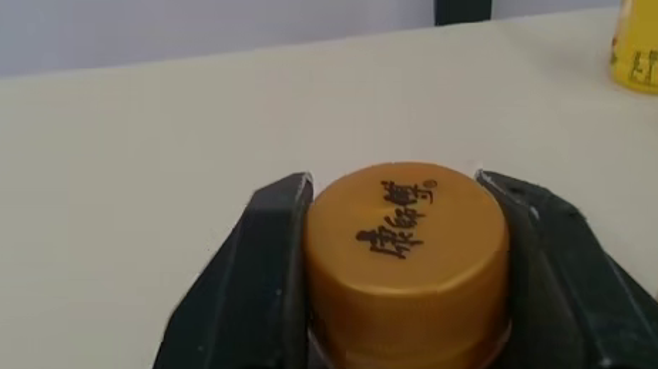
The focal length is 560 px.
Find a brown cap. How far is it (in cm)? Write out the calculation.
Pixel: (406, 271)
Opposite edges: (309, 279), (506, 279)
Apparent size = 506 - 309 = 197 px
Real size ≈ 2.7 cm
Distance from the camera = focal length * real size / apparent size = 560 * 2.7 / 197 = 7.7 cm
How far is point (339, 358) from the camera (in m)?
0.077
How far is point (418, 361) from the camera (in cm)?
7.3
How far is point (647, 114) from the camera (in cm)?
37.2
